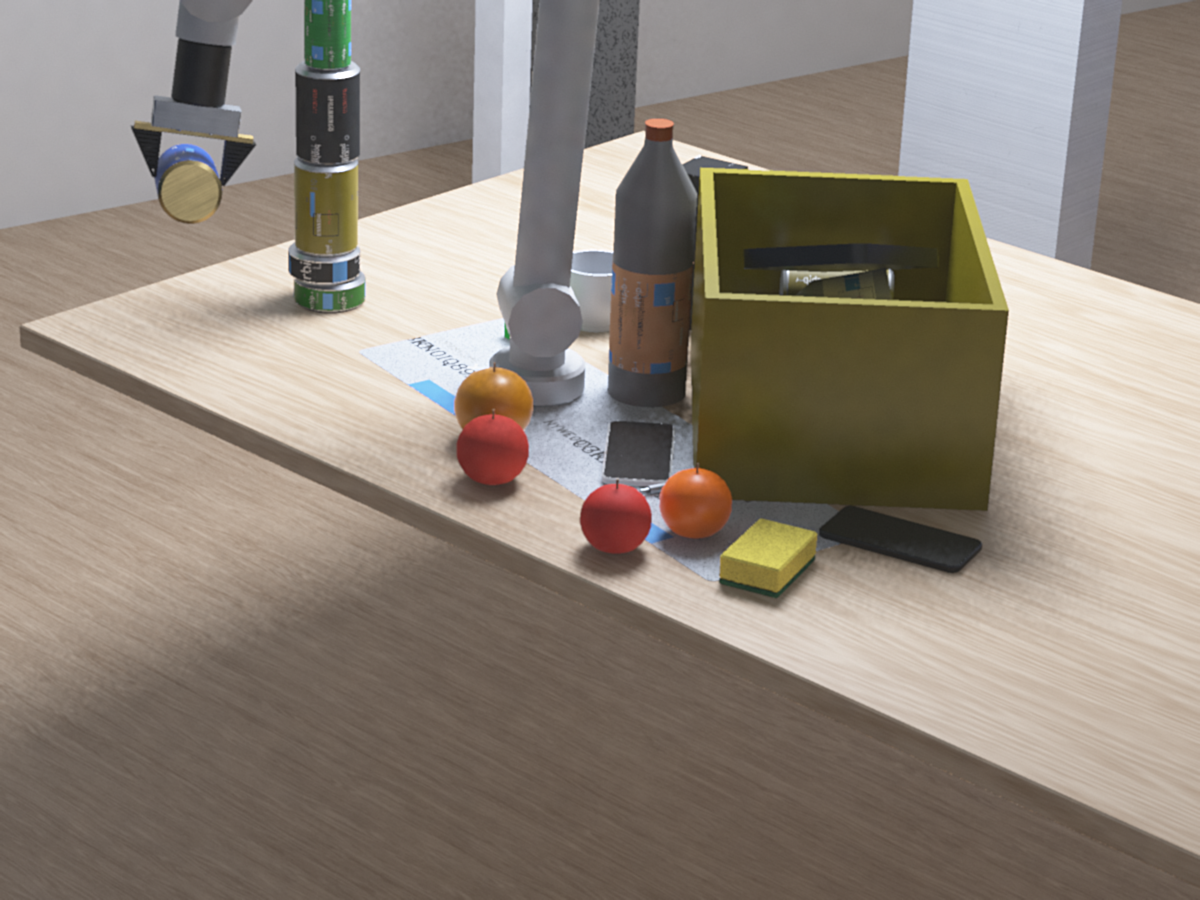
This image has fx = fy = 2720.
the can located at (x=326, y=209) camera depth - 10 ft
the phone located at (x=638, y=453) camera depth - 9 ft
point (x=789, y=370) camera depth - 9 ft
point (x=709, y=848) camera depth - 11 ft
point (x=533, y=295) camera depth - 10 ft
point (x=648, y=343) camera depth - 10 ft
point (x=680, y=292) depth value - 10 ft
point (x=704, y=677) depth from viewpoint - 12 ft
